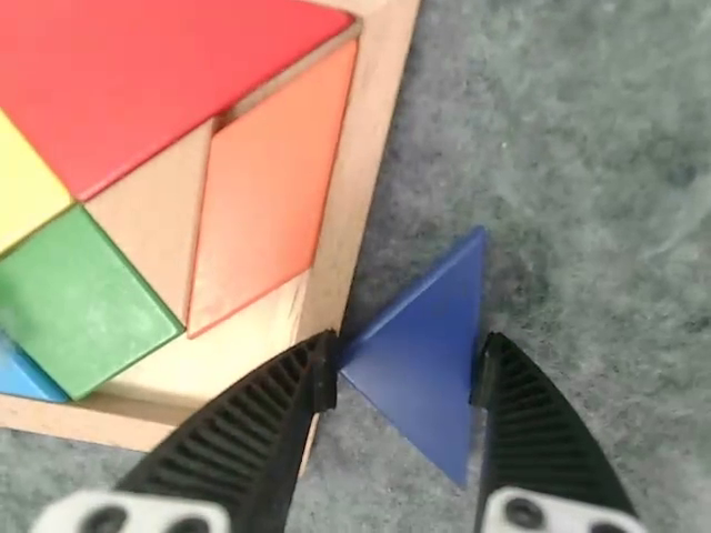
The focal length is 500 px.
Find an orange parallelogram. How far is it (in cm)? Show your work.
Position in the image: (273, 188)
Opposite edges: (207, 175), (325, 199)
Size in pixels = sqrt((325 - 207)^2 + (199 - 175)^2) = 120 px
Real size ≈ 2.6 cm
Distance = focal length * real size / size in pixels = 500 * 2.6 / 120 = 10.8 cm
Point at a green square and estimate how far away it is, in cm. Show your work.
Position in the image: (79, 299)
Opposite edges: (30, 237), (119, 371)
Size in pixels = sqrt((119 - 30)^2 + (371 - 237)^2) = 161 px
Real size ≈ 3.7 cm
Distance = focal length * real size / size in pixels = 500 * 3.7 / 161 = 11.5 cm
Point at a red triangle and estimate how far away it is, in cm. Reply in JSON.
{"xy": [154, 79], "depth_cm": 10.4}
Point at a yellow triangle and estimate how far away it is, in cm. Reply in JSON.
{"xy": [27, 183], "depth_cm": 11.1}
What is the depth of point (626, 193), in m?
0.108
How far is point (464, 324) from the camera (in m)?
0.112
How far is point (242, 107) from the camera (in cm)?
10.8
